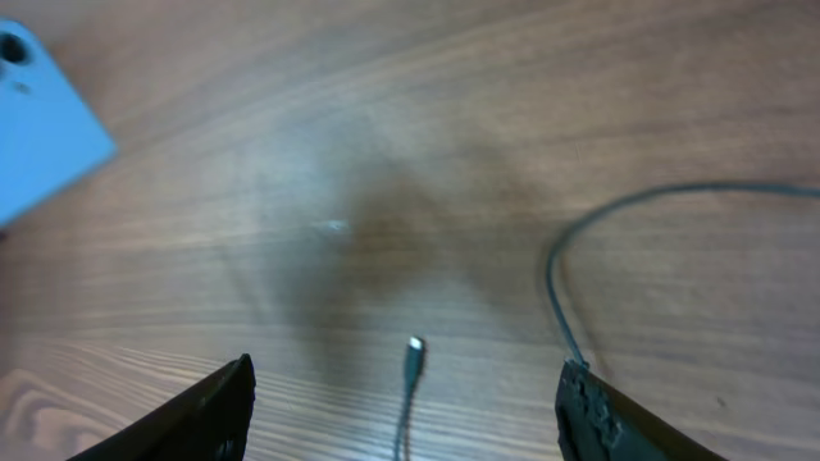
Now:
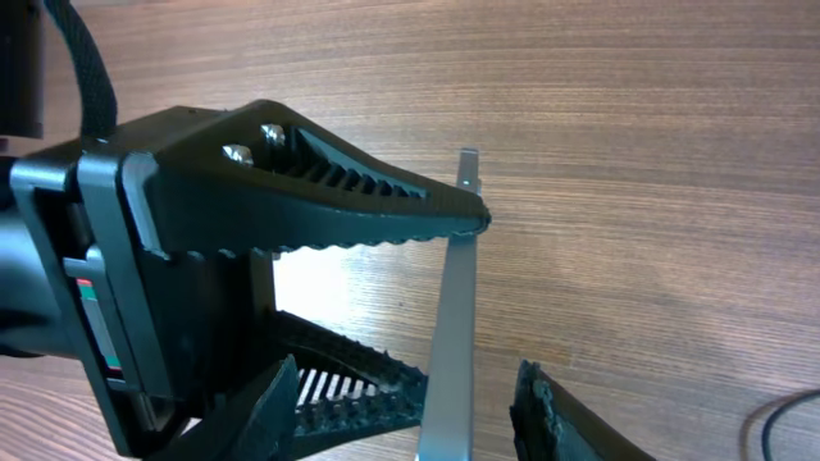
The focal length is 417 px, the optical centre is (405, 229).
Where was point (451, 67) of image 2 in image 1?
out of view
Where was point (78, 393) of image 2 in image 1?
[88, 340]
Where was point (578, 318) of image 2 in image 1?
[394, 190]
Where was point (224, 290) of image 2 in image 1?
out of view
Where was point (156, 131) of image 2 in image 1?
moved
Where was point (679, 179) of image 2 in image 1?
[475, 22]
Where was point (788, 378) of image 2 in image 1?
[581, 199]
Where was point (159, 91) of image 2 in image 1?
[103, 92]
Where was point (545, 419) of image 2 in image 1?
on the gripper
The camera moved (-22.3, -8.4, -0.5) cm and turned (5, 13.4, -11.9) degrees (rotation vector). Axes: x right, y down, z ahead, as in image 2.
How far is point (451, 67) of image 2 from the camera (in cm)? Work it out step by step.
Match in image 1: out of view, so can't triangulate
Depth ~ 42.8 cm
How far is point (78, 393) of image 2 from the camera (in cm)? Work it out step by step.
Match in image 1: (88, 340)
Lens distortion: small
With the camera's turn undone = (88, 340) rotated by (-5, -13.4, 11.9) degrees = (-143, 315)
Shift in x = -143 - 78 = -221 px
Pixels from centre = -143 - 405 = -548 px
Depth = (focal length * move right - pixels from centre * move ahead) / shift = (417 * (-22.3) - (-548) * (-0.5)) / (-221) = (-9299.1 - 274) / (-221) = -9573.1 / (-221) = 43.3 cm
